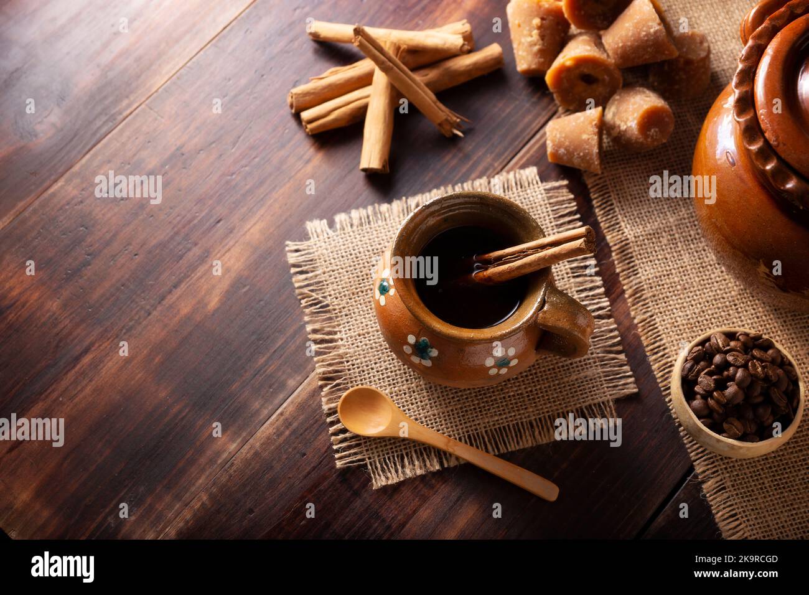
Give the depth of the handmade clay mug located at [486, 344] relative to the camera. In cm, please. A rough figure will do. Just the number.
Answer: 49
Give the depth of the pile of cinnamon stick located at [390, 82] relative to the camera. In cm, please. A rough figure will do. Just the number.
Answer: 58
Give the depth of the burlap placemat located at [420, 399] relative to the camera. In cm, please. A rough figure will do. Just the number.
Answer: 56
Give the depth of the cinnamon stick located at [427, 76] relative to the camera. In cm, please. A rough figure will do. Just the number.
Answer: 60
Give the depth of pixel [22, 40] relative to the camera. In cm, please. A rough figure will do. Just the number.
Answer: 61
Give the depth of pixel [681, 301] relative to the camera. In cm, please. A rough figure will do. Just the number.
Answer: 56
